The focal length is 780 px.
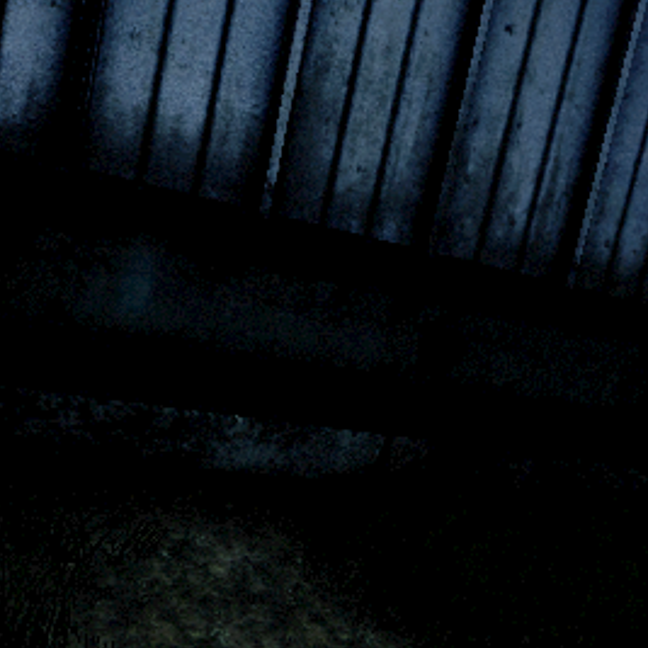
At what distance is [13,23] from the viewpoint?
5.25 m

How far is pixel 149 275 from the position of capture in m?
5.89

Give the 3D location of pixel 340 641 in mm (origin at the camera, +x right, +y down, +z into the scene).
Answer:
(115, 2091, 4937)

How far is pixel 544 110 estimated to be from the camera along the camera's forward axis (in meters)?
6.70

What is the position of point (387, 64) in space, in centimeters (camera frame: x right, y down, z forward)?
(50, -199, 616)

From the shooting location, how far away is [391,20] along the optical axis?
20.1 ft

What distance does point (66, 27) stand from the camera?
536 centimetres

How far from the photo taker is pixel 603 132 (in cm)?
685

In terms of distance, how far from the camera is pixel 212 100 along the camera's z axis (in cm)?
575

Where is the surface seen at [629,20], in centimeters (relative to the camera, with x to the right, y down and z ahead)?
(263, -257, 680)

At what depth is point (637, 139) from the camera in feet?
23.2

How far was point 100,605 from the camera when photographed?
465cm

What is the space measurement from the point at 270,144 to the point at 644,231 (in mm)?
3694
